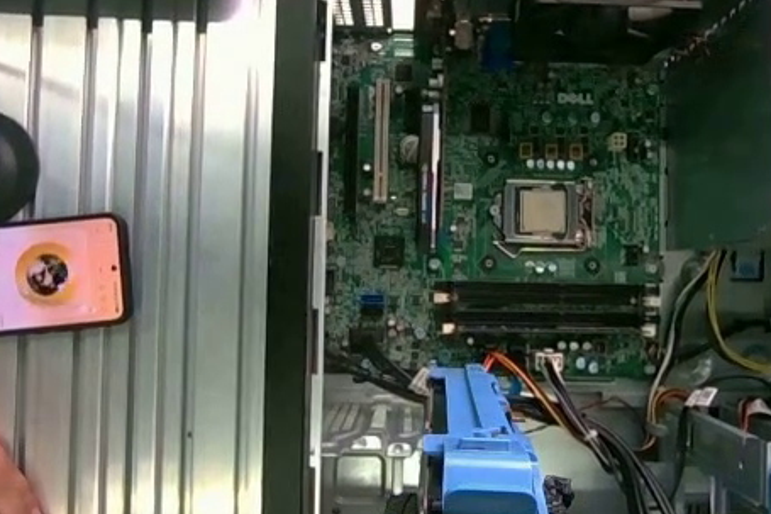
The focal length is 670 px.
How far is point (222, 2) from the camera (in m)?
0.491
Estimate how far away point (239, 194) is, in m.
0.488
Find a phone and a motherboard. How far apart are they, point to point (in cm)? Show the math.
Phone: pixel (43, 275), depth ≈ 46.8 cm
Motherboard: pixel (495, 221), depth ≈ 47.8 cm
Gap in the image plane ≈ 32.0 cm
Depth gap = 47.8 - 46.8 = 1.0 cm
Distance = √(gap in the image plane² + depth gap²) = √(32.0² + 1.0²) = 32.0 cm
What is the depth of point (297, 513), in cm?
31.4
